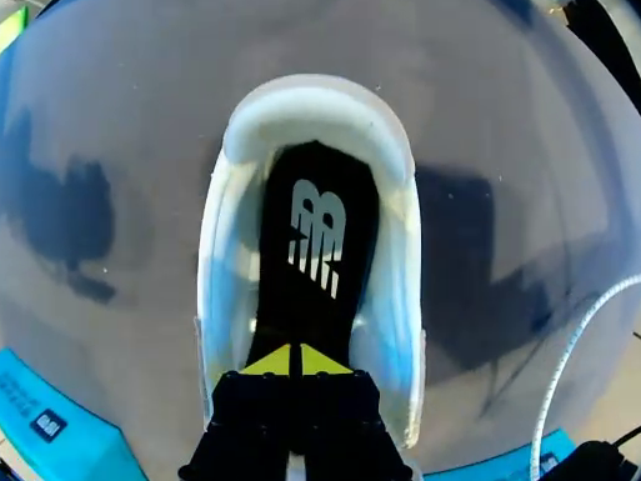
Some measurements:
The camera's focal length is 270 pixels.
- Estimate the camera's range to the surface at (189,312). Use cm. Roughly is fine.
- Maybe 18 cm.
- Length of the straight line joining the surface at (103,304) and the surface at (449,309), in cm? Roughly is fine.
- Best guess: 31 cm.
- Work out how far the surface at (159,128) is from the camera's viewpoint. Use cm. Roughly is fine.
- Roughly 16 cm from the viewpoint.
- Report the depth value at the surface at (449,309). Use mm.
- Roughly 187 mm.
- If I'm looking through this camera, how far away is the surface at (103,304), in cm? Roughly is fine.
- I'd say 18 cm.
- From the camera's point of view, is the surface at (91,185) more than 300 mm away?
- No
